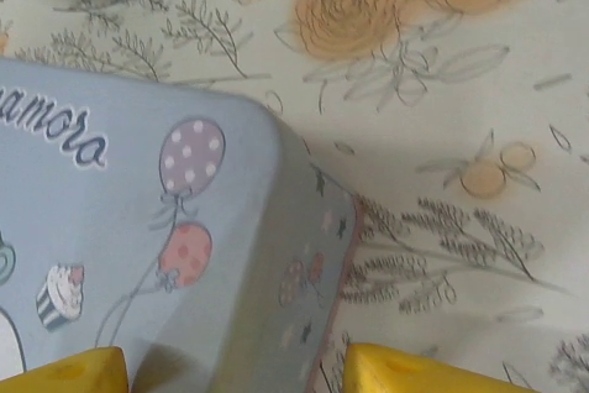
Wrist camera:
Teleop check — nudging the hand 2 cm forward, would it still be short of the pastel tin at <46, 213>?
Yep.
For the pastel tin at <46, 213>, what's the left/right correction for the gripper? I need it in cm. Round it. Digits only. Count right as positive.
-4
